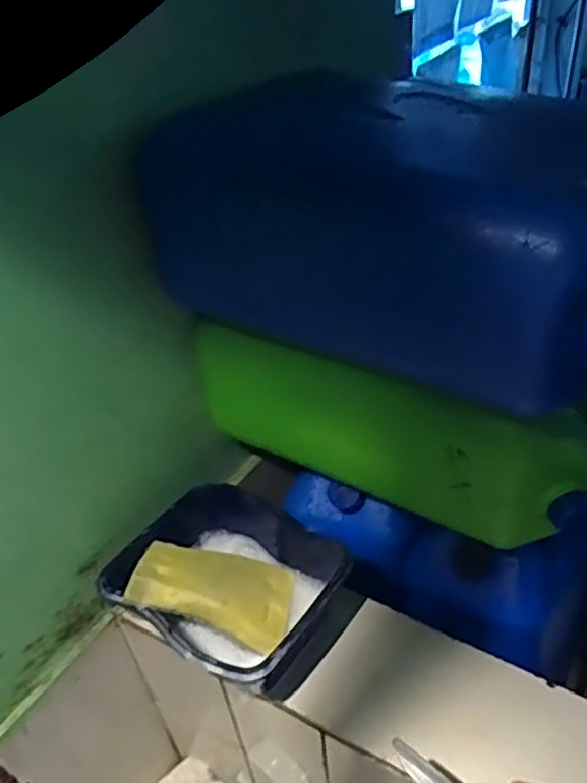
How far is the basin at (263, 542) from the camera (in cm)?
64.6
